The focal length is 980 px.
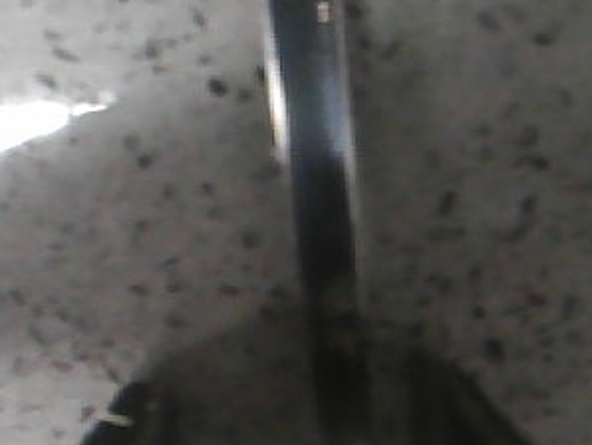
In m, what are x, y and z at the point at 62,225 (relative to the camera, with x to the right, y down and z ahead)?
(-0.028, 0.000, 0.115)

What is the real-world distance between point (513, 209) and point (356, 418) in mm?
33

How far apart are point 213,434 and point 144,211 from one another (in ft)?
0.103

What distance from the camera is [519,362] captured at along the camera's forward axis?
0.125 meters

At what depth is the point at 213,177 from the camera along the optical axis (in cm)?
11.4

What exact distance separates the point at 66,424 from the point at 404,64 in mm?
61

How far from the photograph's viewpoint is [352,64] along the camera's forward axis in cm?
11.0

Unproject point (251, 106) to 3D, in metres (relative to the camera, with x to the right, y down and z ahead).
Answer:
(-0.005, -0.013, 0.112)

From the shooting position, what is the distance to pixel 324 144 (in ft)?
0.370

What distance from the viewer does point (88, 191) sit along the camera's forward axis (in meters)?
0.114

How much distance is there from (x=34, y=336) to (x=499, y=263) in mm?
58

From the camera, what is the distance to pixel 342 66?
110 mm

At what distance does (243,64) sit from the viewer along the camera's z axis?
0.360ft

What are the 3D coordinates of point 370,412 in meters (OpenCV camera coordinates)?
(0.009, 0.024, 0.126)

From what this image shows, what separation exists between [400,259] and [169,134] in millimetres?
32

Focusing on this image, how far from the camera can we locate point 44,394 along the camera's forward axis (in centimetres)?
12.3

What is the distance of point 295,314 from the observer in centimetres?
12.1
